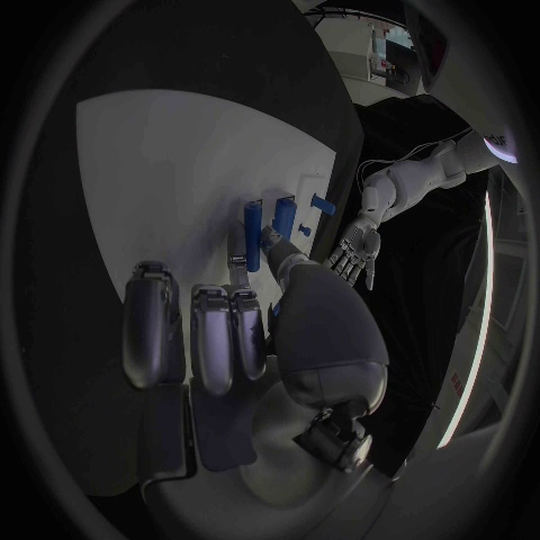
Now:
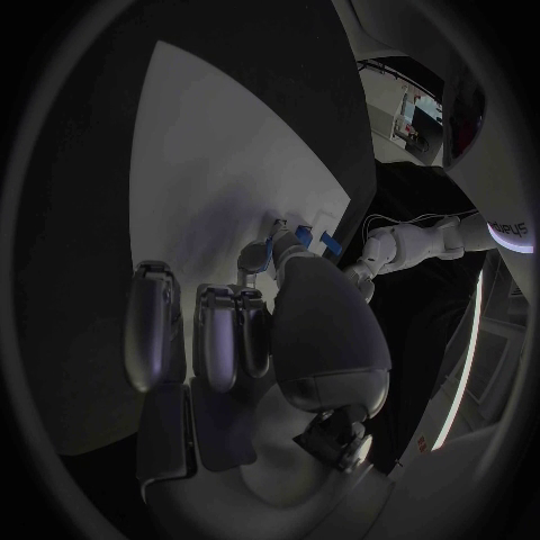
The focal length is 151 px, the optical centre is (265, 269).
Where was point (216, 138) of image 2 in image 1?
[161, 153]
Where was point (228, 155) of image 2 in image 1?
[179, 162]
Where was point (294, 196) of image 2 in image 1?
[267, 171]
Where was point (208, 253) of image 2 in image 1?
[190, 263]
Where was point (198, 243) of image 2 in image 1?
[177, 258]
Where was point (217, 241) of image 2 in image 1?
[196, 248]
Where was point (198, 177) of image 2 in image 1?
[155, 198]
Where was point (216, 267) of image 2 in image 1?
[203, 273]
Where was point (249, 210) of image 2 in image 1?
[220, 206]
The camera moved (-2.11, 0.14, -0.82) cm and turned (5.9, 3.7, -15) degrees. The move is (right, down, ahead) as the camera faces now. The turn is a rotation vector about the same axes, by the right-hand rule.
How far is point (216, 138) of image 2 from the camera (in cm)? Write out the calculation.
In image 1: (161, 153)
Lens distortion: too large to triangulate
Depth ≈ 7.9 cm
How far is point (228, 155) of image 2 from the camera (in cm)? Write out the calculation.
In image 1: (179, 162)
Lens distortion: too large to triangulate
Depth ≈ 9.2 cm
